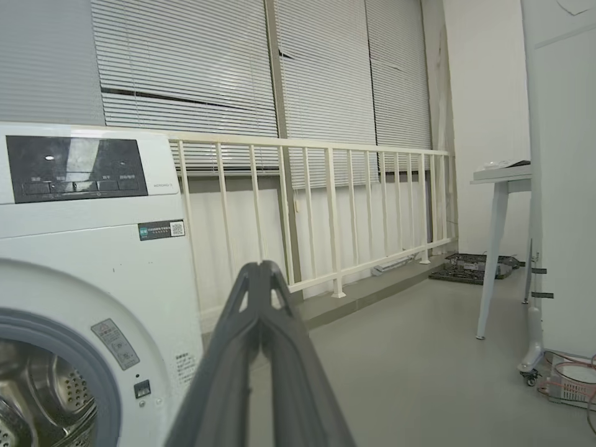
Farther one, the spot at pixel [146, 307] or the spot at pixel [364, 265]?
Answer: The spot at pixel [364, 265].
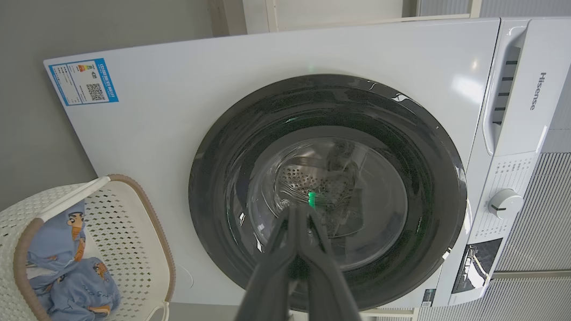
Farther one, the spot at pixel [547, 189] or the spot at pixel [364, 267]?
Answer: The spot at pixel [547, 189].
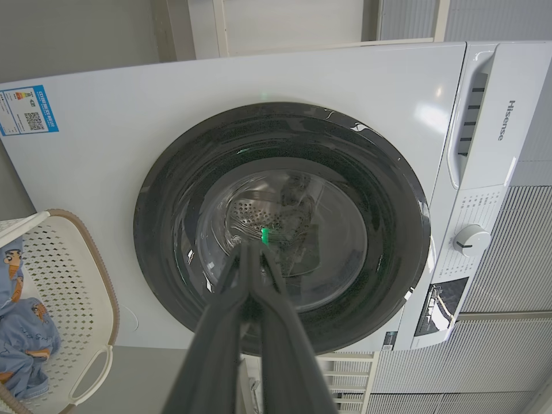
Farther one, the spot at pixel [430, 225] or the spot at pixel [413, 110]?
Answer: The spot at pixel [430, 225].
